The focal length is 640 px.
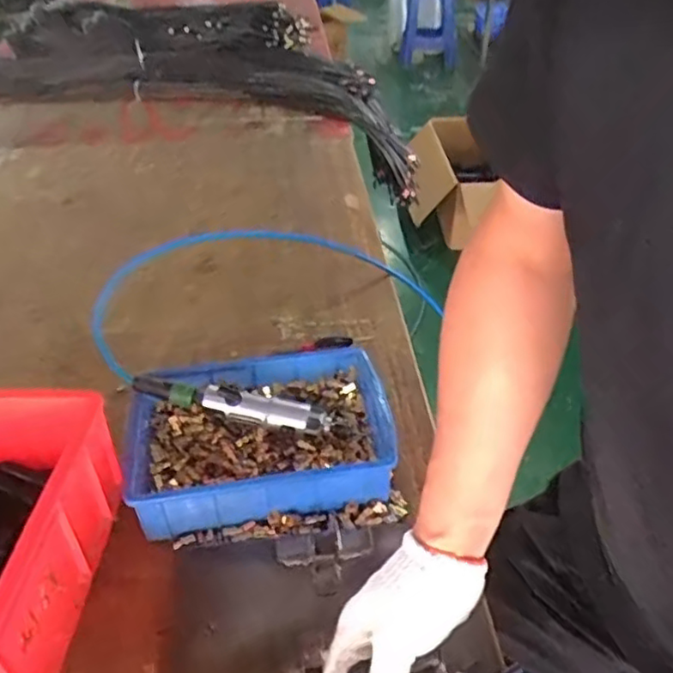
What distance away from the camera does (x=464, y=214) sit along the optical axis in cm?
243.0

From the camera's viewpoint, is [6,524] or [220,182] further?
[220,182]

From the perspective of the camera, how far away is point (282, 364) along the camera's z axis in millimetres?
821

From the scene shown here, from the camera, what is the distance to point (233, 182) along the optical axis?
4.656ft

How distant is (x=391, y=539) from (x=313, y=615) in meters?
0.11

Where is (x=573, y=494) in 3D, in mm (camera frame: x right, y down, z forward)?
(232, 154, 626)

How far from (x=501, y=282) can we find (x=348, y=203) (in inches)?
37.20

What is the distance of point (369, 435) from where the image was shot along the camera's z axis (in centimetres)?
76.5

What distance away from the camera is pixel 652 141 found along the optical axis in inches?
11.09

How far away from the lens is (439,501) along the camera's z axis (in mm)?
471

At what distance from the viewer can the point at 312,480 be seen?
0.68 m

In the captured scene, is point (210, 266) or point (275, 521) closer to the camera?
point (275, 521)

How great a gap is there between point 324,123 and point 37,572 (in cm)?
144.0

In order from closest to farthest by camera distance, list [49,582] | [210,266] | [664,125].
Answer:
[664,125], [49,582], [210,266]

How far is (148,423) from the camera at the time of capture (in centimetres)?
79.3

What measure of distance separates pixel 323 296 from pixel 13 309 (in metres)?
0.55

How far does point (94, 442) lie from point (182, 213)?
781 millimetres

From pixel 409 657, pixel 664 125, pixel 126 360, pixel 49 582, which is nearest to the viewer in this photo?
pixel 664 125

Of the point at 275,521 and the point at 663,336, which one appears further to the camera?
the point at 275,521

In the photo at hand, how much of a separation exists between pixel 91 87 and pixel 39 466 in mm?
1481

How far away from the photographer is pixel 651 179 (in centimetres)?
28.9

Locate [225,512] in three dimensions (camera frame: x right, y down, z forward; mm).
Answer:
(-120, 189, 691)

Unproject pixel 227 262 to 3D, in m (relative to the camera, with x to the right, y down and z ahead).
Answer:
(-0.195, -0.132, 1.142)
